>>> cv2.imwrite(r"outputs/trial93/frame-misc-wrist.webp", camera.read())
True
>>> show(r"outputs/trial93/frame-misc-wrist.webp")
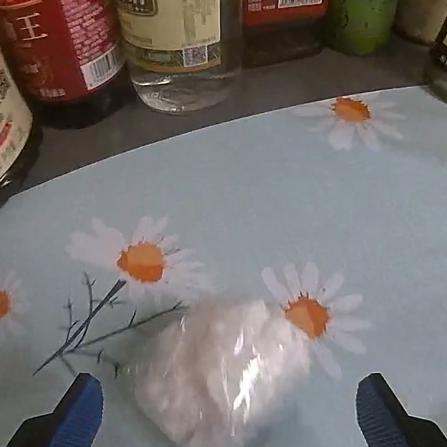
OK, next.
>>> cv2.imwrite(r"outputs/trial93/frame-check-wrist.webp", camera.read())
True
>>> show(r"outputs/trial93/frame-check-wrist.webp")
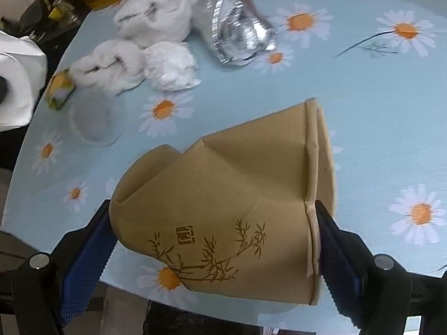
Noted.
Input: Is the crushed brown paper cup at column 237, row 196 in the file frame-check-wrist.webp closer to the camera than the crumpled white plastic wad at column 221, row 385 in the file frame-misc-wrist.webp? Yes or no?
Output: yes
